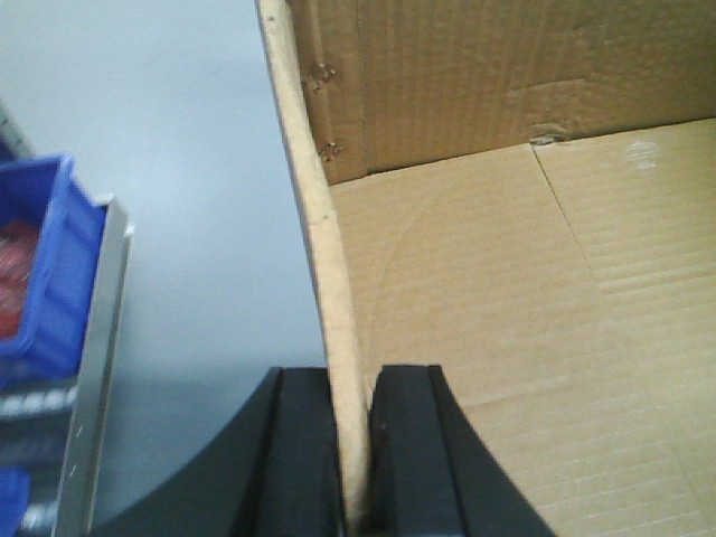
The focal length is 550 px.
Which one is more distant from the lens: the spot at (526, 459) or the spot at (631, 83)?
the spot at (631, 83)
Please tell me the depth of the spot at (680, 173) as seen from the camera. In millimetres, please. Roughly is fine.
335 millimetres
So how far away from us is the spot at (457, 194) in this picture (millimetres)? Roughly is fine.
337 millimetres
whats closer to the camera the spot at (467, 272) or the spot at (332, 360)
the spot at (332, 360)
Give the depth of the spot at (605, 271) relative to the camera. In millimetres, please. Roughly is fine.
308 millimetres
